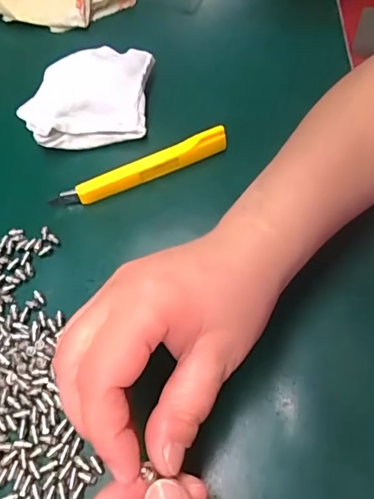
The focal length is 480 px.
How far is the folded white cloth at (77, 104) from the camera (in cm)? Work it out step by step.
Opposite edges: (17, 109), (145, 109)
Actual span ≈ 10.3 cm
Span in pixels = 145 - 17 = 128 px
Depth = focal length * actual span / span in pixels = 480 * 10.3 / 128 = 38.6 cm
